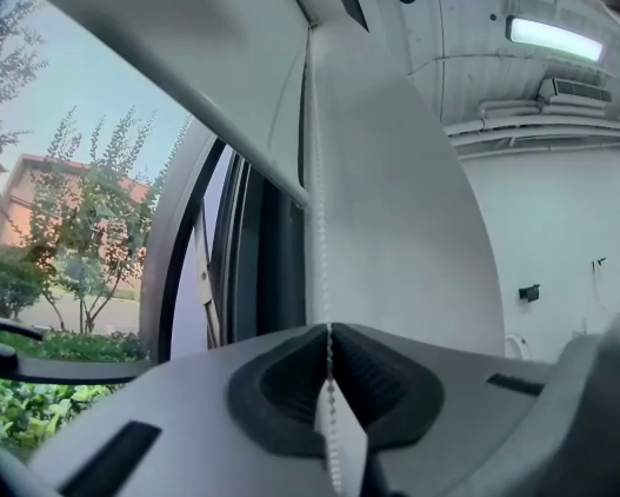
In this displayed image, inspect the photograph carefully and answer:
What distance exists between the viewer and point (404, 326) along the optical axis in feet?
0.555

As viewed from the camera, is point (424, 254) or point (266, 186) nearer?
point (424, 254)

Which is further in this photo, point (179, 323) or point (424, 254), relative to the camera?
point (179, 323)

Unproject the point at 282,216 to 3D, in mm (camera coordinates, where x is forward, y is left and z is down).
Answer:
(234, 36, -43)

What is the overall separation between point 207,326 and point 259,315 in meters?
0.094

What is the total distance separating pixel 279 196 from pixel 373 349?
0.222 metres

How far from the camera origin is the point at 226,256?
19.8 centimetres

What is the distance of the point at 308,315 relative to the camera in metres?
0.224

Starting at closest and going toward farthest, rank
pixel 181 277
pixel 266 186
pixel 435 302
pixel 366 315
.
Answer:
pixel 435 302, pixel 366 315, pixel 266 186, pixel 181 277

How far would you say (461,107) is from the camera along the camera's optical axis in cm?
107.3

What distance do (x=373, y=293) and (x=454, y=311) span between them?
0.091 m

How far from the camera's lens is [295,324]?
0.202 metres

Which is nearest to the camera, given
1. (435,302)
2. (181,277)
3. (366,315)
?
(435,302)

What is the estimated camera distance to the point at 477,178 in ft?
4.341

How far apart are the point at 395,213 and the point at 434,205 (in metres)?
0.048

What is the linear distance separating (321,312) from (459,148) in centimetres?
217.9

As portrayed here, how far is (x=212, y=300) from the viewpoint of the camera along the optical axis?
0.752ft

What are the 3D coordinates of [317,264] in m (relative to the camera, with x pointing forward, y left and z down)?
(0.236, -0.009, 0.021)

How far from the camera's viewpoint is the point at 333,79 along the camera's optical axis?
31.2 cm

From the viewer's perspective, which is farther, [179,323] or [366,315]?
[179,323]

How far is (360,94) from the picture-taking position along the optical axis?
26.4 cm

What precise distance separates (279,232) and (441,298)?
0.206m

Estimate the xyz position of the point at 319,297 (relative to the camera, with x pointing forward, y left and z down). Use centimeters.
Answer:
(22.4, -1.2, 6.3)
